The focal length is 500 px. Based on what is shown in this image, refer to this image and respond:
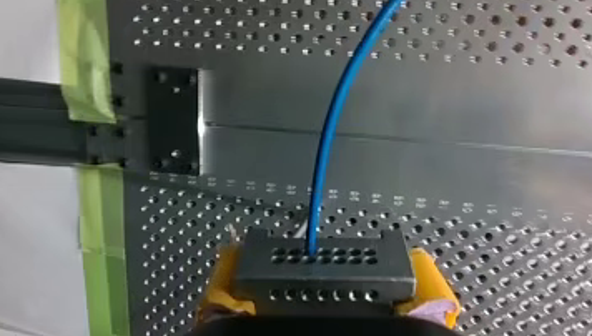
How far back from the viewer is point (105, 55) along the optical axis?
1.595 feet

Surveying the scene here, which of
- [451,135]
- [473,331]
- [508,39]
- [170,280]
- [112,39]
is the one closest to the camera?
[508,39]

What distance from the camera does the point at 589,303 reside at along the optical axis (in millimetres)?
422

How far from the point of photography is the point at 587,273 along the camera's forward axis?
0.416 m

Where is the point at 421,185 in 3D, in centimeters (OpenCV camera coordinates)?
(11.1, 1.5, 43.7)

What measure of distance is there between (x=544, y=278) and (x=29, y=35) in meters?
0.531

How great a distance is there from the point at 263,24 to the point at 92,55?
17.1 cm

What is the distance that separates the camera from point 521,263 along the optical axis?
42.8cm

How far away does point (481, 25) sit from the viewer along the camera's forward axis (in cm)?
39.9

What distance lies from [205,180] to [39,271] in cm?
23.6

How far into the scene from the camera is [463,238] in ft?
1.435

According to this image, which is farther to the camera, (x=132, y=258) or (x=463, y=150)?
(x=132, y=258)

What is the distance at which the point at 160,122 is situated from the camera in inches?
19.05

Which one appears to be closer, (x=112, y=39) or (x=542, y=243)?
(x=542, y=243)

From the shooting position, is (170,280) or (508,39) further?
(170,280)

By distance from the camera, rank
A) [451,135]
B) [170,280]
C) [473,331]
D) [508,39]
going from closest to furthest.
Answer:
[508,39] < [451,135] < [473,331] < [170,280]

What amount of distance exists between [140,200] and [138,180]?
0.021 meters

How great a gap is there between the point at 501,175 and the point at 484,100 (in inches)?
2.56

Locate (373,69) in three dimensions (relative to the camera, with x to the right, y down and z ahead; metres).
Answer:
(0.066, -0.084, 0.427)

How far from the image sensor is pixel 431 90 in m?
0.419

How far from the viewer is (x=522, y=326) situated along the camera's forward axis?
442 mm

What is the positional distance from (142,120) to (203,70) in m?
0.081

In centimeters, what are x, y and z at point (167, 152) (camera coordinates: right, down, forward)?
(-12.3, -1.5, 48.8)
